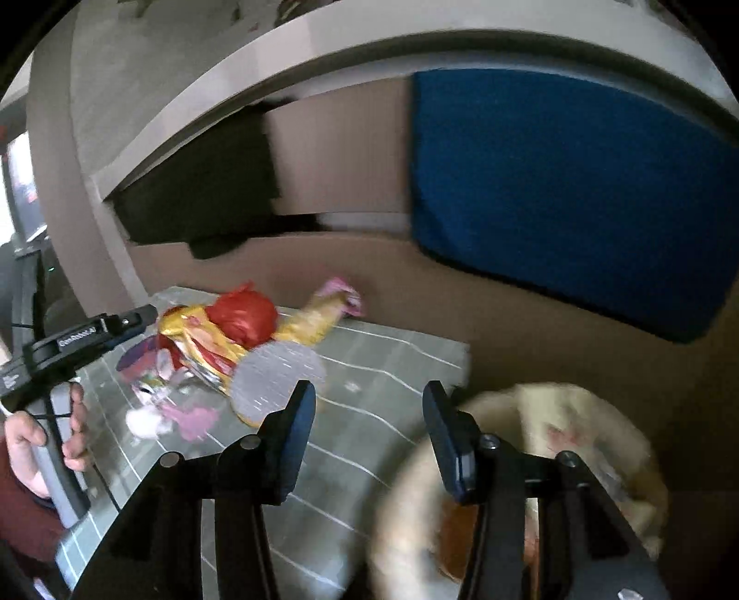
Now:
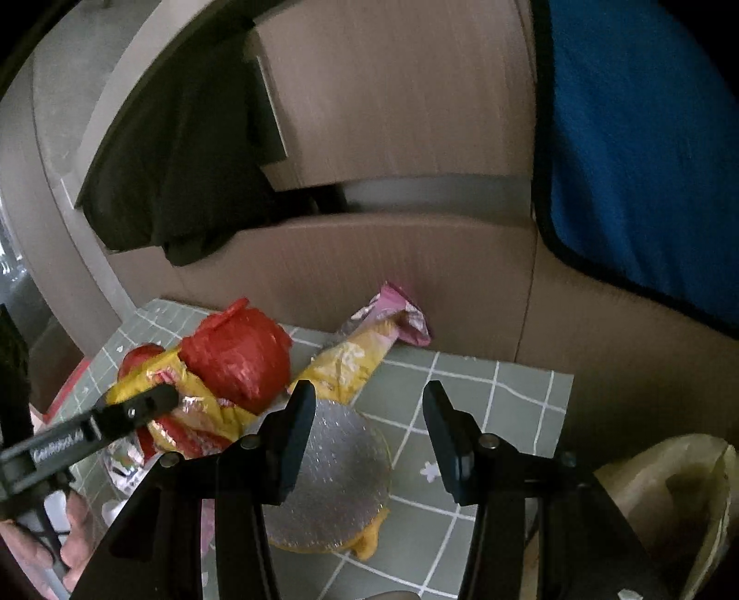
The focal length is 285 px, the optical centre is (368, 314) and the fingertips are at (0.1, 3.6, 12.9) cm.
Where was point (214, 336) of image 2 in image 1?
[228, 302]
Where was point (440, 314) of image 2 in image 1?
[372, 297]
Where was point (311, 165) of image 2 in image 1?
[298, 201]
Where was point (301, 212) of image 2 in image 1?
[291, 229]
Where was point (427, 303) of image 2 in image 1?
[364, 290]
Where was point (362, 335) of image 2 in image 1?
[321, 306]
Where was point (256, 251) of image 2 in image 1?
[260, 252]
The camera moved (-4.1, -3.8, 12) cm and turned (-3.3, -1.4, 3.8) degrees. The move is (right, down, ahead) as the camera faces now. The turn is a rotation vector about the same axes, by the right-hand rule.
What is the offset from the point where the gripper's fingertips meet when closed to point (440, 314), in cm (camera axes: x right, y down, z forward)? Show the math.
Same point in image 1: (372, 297)
Lens distortion: small
Without the rotation = (372, 297) rotated by (3.3, 1.4, -3.8) degrees = (377, 280)
Parallax in x = 377 - 440 = -63 px
Pixels from centre = 377 - 368 = 9 px
Depth = (focal length * move right - pixels from centre * move ahead) / parallax = (285 * (-4.1) - 9 * 12) / (-63) = (-1168.5 - 108) / (-63) = -1276.5 / (-63) = 20.3 cm
Right of the camera: about 5.3 cm
Down from the camera: about 0.0 cm
From the fingertips = (right, down, depth) - fingertips = (5.3, 0.0, 20.3) - (0.1, 3.6, 12.9) = (5.2, -3.6, 7.4) cm
Would the fingertips close on that exact spot? no
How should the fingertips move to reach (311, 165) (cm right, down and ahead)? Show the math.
Same point in image 1: (298, 201)
Lens distortion: too large to triangulate
Estimated depth: about 15.9 cm
Right of the camera: about -3.6 cm
Down from the camera: about -9.4 cm
From the fingertips = (right, down, depth) - fingertips = (-3.6, -9.4, 15.9) - (0.1, 3.6, 12.9) = (-3.7, -13.0, 3.0) cm
Would the fingertips close on that exact spot? no
